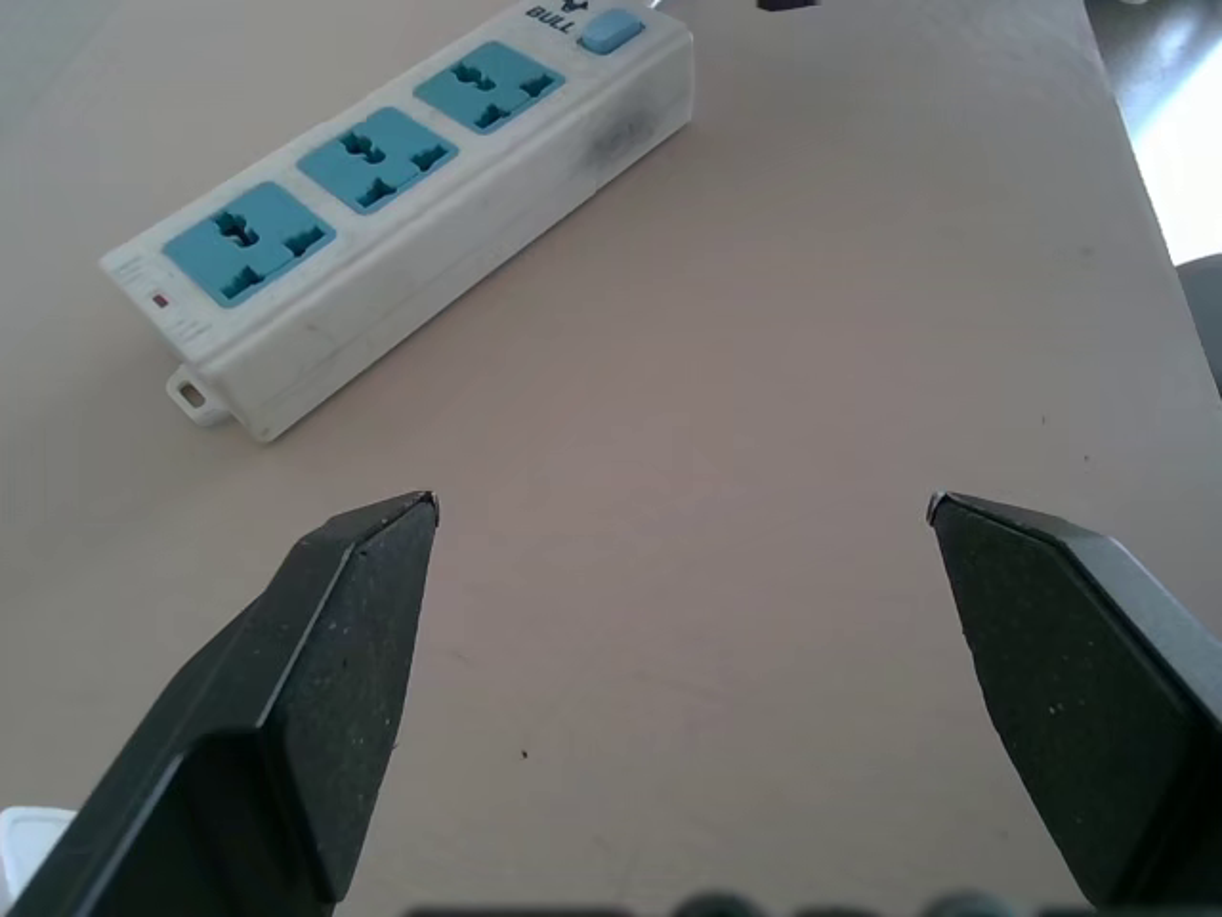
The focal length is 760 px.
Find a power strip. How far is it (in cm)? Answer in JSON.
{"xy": [281, 281], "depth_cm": 19.0}
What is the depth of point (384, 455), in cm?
20.4
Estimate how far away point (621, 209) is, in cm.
24.3
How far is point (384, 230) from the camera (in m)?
0.198
